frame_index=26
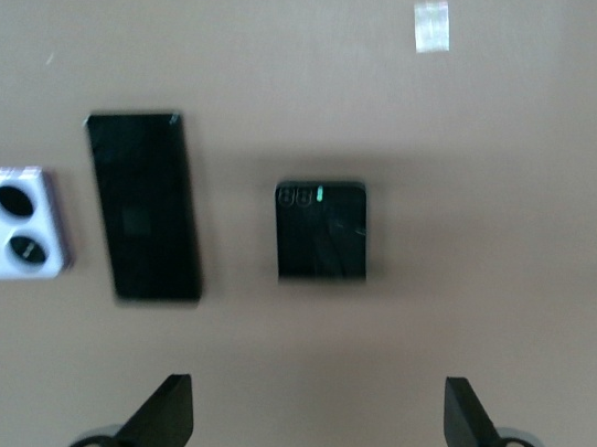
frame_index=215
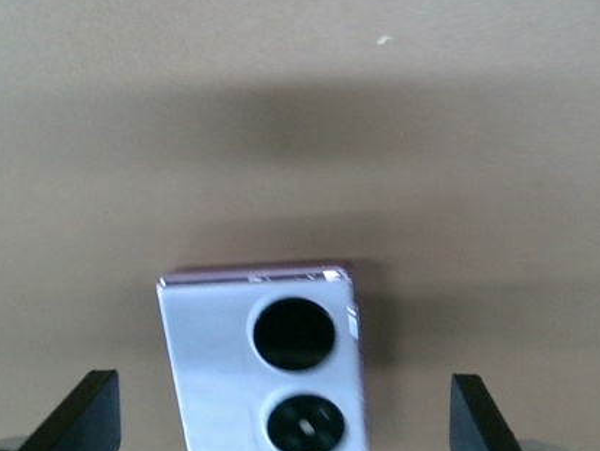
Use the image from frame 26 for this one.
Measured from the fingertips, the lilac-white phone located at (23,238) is 31 centimeters away.
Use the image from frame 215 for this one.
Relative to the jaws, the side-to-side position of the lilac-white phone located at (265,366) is 1 centimeter to the left.
